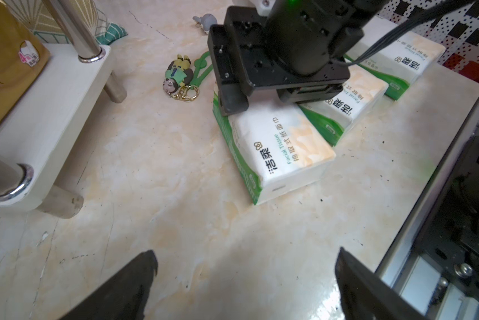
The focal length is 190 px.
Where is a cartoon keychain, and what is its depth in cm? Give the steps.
Position in the image: (182, 81)
Endpoints: (170, 63), (201, 81)
Span in the image = sqrt((201 - 170)^2 + (81 - 63)^2) = 36 px
Physical span ≈ 5.7 cm
Depth = focal length * physical span / span in the image = 190 * 5.7 / 36 = 30.1 cm
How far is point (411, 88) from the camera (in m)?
0.316
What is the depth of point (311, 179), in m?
0.205
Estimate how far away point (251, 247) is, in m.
0.192
